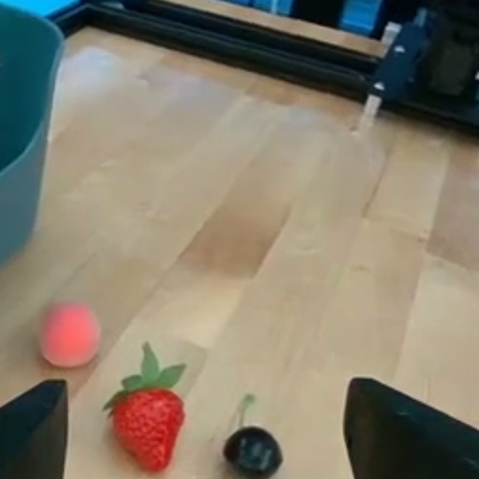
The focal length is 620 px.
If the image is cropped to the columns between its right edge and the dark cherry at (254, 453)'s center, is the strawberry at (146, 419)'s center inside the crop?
No
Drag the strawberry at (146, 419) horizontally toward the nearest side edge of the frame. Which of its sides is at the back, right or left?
Right
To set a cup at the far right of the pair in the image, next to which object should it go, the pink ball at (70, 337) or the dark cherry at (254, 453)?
The dark cherry
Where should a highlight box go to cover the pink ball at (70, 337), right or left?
Left
